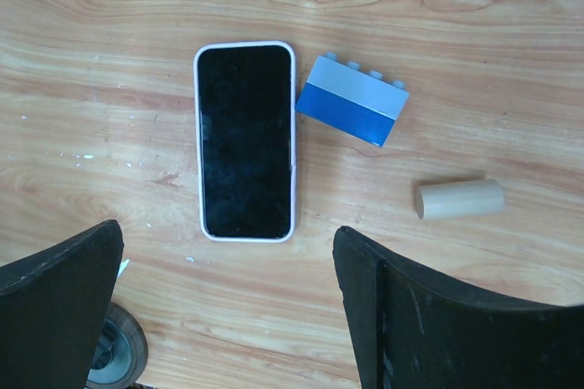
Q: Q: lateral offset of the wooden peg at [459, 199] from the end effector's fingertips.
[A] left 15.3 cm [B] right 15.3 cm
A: B
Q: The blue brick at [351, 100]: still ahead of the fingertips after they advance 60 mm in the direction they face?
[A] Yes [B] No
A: A
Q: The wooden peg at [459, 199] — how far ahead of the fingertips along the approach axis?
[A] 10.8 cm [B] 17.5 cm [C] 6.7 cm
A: C
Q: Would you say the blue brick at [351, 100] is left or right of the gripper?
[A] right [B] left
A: A
